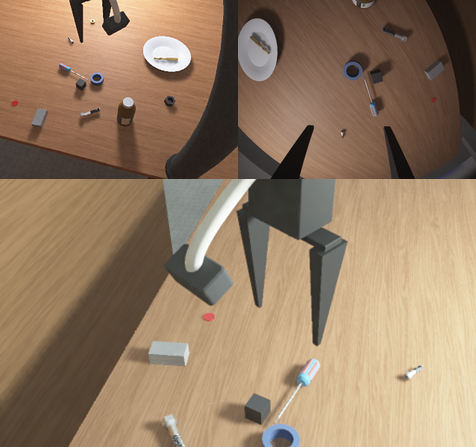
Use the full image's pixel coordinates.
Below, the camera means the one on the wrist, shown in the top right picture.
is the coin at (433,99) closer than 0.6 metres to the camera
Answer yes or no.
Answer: yes
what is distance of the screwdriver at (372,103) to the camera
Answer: approximately 0.338 metres
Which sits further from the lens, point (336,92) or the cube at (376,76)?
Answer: point (336,92)
